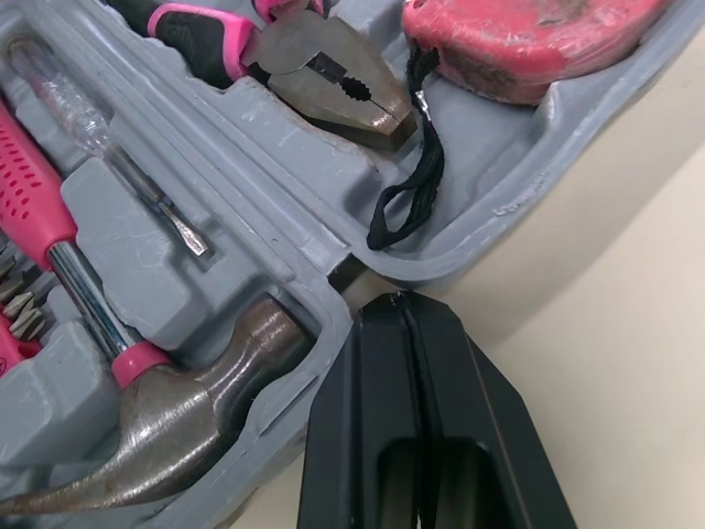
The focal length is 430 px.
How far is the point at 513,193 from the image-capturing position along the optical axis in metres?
0.091

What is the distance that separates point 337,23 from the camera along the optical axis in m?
0.122

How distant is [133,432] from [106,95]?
101mm

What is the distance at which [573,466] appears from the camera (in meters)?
0.083

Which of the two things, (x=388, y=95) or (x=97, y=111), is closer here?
(x=388, y=95)

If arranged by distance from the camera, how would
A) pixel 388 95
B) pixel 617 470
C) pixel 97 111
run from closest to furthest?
1. pixel 617 470
2. pixel 388 95
3. pixel 97 111

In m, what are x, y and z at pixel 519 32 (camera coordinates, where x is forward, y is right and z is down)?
(0.097, 0.037, -0.052)

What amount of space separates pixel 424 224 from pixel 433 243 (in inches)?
0.42

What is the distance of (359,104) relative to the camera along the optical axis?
0.109 meters

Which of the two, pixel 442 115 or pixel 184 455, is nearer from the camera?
pixel 184 455

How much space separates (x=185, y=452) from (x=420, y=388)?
0.057 m

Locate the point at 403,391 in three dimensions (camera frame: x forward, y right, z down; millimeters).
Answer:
(63, 7, 19)

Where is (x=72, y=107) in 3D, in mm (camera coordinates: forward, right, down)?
(144, -95, -53)

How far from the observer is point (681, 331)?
0.285ft

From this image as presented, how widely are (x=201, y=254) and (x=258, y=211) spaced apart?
0.064 ft

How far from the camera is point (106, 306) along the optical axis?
0.111 meters

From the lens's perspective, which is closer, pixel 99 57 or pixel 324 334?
pixel 324 334

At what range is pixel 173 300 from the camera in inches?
4.20

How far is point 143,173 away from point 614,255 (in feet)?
0.405

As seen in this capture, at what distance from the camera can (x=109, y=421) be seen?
10.6cm

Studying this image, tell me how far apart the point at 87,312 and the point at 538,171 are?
0.115m

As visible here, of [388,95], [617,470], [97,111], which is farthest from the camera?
[97,111]

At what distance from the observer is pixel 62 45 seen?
14.8 cm
